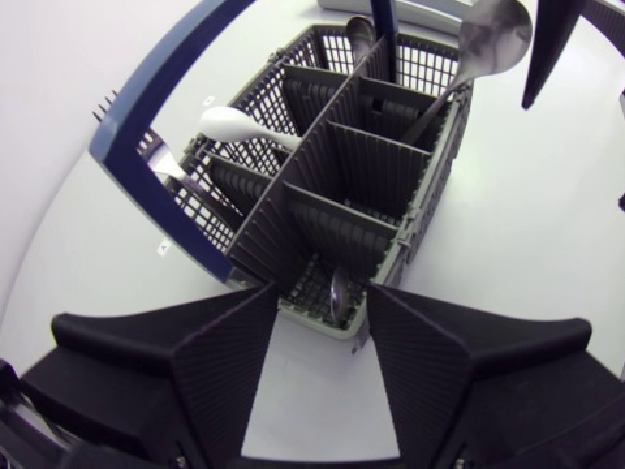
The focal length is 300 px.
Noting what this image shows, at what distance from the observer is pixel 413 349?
0.07 meters

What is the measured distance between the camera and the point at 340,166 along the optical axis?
210 millimetres

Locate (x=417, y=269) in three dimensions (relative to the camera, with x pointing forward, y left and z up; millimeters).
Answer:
(236, -87, -30)

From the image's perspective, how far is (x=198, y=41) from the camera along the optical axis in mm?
66

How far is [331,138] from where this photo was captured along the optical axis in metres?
0.19

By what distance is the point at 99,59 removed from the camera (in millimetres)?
397

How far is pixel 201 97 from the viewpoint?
405 mm

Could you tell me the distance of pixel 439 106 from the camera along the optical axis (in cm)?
16.5

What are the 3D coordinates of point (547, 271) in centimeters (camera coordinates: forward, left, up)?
(20.3, -21.0, -3.8)

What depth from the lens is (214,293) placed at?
0.27 meters

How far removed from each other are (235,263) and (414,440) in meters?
0.12

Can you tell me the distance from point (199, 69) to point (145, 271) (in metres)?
0.37

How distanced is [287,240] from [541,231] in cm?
23.2

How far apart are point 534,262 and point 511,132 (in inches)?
6.01

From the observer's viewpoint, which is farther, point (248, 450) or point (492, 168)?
point (492, 168)

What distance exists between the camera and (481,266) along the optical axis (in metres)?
0.22

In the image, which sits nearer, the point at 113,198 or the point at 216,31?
the point at 216,31

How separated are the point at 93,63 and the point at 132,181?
0.59 metres

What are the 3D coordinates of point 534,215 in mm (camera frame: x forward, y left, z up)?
(225, -212, 14)

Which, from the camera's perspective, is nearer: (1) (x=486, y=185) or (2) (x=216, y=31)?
(2) (x=216, y=31)

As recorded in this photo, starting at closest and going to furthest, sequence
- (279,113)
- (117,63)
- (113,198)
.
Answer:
(279,113), (113,198), (117,63)

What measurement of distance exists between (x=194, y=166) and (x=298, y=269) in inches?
4.25

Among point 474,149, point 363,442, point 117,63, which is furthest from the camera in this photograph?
point 117,63
